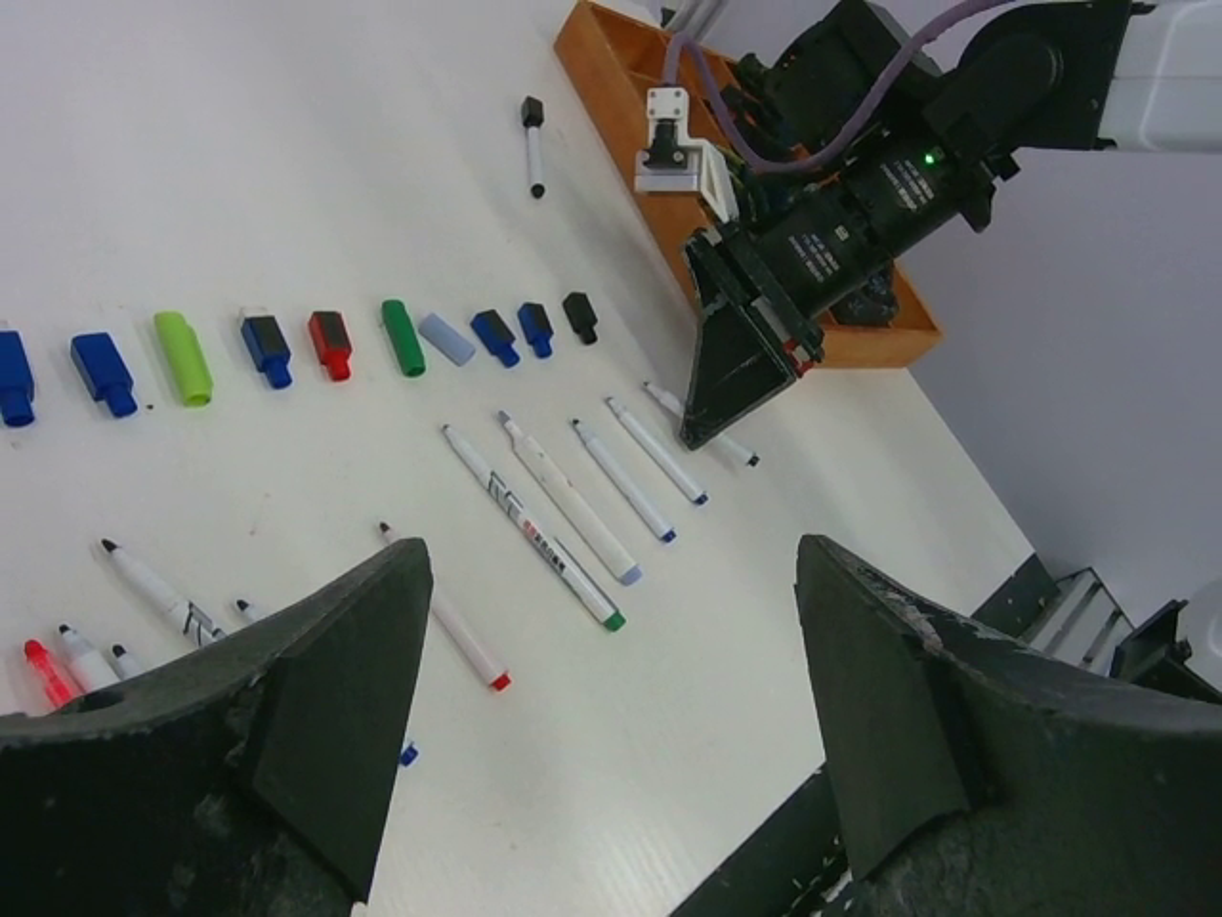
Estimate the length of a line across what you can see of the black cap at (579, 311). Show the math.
True span ≈ 3.3 cm
Opposite edges: (571, 295), (594, 341)
Span in pixels = √((594 − 571)² + (341 − 295)²) = 51 px
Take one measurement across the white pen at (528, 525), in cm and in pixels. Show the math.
True span ≈ 12.9 cm
Opposite edges: (443, 430), (620, 628)
Span in pixels = √((620 − 443)² + (628 − 430)²) = 266 px
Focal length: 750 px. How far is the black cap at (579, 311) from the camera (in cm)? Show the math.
Depth = focal length × true span ÷ span in pixels = 750 × 3.3 ÷ 51 = 48.5 cm
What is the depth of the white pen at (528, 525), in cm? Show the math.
Depth = focal length × true span ÷ span in pixels = 750 × 12.9 ÷ 266 = 36.4 cm
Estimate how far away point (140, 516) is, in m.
0.27
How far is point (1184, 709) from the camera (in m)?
0.07
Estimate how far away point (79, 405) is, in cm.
27.9
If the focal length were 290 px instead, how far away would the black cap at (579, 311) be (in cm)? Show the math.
Depth = focal length × true span ÷ span in pixels = 290 × 3.3 ÷ 51 = 18.8 cm
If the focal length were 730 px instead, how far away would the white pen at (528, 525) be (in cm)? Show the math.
Depth = focal length × true span ÷ span in pixels = 730 × 12.9 ÷ 266 = 35.4 cm
